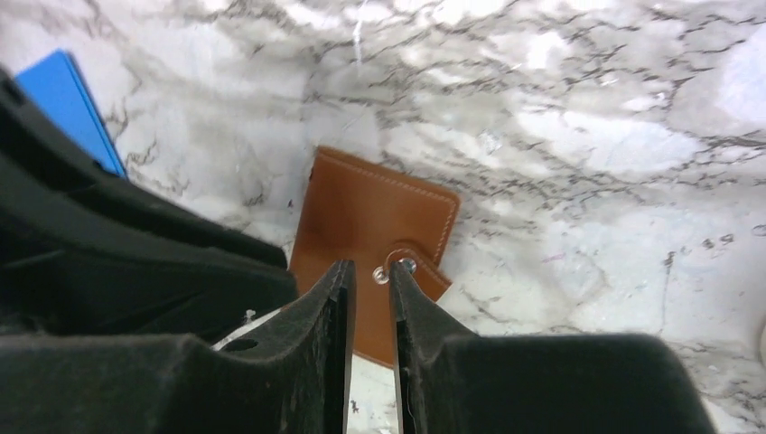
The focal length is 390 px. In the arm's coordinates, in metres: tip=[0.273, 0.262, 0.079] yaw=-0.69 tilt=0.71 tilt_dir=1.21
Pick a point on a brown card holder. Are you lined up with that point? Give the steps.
Brown card holder: pixel (378, 214)
Going straight down, the gripper lands at: (403, 235)
Error right in the picture ≈ -0.012 m
Error up in the picture ≈ 0.010 m
Picture right, in the arm's axes = (cos(yaw), sin(yaw)) = (cos(-0.69), sin(-0.69)) = (0.771, -0.637)
Picture up, in the arm's axes = (-sin(yaw), cos(yaw)) = (0.637, 0.771)
Move = error right · picture right + error up · picture up = -0.012 · (0.771, -0.637) + 0.010 · (0.637, 0.771) = (-0.003, 0.015) m
Goal = tip + move = (0.273, 0.262) + (-0.003, 0.015) = (0.270, 0.277) m
Distance to move = √((-0.003)² + 0.015²) = 0.015 m
Lined up (within 0.02 m)? 0.015 < 0.02, so yes
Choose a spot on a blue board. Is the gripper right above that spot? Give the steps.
Blue board: pixel (51, 83)
Going straight down, the gripper lands at: (403, 235)
Error right in the picture ≈ -0.230 m
Error up in the picture ≈ 0.084 m
Picture right, in the arm's axes = (cos(yaw), sin(yaw)) = (cos(-0.69), sin(-0.69)) = (0.771, -0.637)
Picture up, in the arm's axes = (-sin(yaw), cos(yaw)) = (0.637, 0.771)
Move = error right · picture right + error up · picture up = -0.230 · (0.771, -0.637) + 0.084 · (0.637, 0.771) = (-0.124, 0.211) m
Goal = tip + move = (0.273, 0.262) + (-0.124, 0.211) = (0.149, 0.473) m
Distance to move = √((-0.124)² + 0.211²) = 0.245 m
Lined up (within 0.02 m)? 0.245 ≥ 0.02, so no
